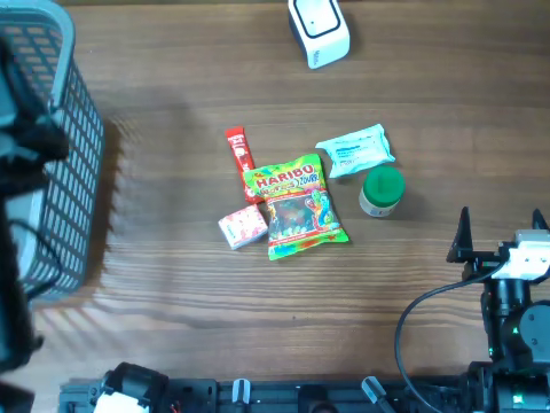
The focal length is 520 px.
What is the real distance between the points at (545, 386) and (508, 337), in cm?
8.4
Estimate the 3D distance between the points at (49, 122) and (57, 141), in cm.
2.1
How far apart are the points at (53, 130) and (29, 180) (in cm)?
4.3
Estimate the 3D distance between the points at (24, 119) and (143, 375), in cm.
47.8
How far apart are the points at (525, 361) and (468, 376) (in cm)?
12.8
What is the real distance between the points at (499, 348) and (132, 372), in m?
0.479
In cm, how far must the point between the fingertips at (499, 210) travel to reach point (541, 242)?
7.3
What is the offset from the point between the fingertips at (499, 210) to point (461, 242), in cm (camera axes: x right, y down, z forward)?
-6.9, 4.3, -4.5
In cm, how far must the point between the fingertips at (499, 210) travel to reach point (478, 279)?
10.4
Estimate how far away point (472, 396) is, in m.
0.700
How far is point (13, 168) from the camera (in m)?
0.328
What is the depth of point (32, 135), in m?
0.337
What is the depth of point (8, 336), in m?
0.321
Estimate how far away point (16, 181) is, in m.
0.336
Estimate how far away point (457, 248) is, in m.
0.695
